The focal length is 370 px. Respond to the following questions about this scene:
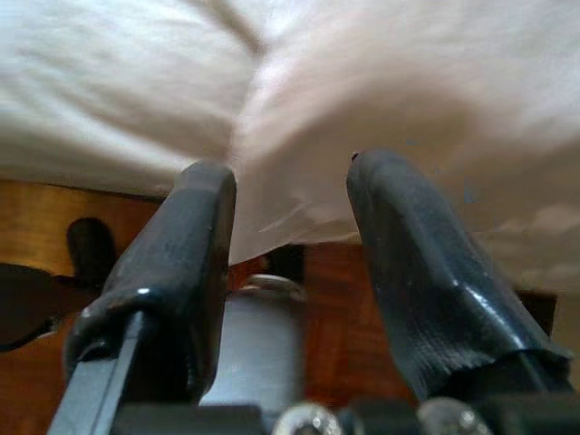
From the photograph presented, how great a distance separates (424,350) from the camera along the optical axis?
0.06 m

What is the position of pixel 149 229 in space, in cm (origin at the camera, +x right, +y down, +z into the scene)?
(-2.4, 0.3, 6.4)

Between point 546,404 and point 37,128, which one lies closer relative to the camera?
point 546,404

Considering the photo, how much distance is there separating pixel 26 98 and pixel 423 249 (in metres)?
0.24

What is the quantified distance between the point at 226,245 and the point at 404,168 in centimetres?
4.2

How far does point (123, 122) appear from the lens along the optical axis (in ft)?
0.67

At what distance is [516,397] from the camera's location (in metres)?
0.06

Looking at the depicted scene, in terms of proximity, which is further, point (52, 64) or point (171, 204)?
point (52, 64)

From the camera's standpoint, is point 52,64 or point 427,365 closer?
point 427,365

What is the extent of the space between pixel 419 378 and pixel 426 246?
2.5cm

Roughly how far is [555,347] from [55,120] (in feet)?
0.82

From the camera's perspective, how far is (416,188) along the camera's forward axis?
71mm

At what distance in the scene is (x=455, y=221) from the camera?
0.07 m

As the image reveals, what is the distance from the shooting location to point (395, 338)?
72 mm

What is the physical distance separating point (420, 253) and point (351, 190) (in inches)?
1.48

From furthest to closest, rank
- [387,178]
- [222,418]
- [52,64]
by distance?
[52,64], [387,178], [222,418]

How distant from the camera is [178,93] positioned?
187mm

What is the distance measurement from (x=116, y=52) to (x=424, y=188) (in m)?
0.18

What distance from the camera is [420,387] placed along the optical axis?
6.6cm

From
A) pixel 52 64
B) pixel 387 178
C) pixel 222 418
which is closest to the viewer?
pixel 222 418

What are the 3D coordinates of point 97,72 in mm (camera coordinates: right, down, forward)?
(-103, -78, 194)

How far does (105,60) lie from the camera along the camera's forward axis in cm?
19.0

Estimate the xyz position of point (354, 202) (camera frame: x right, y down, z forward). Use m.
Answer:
(0.017, -0.003, 0.093)
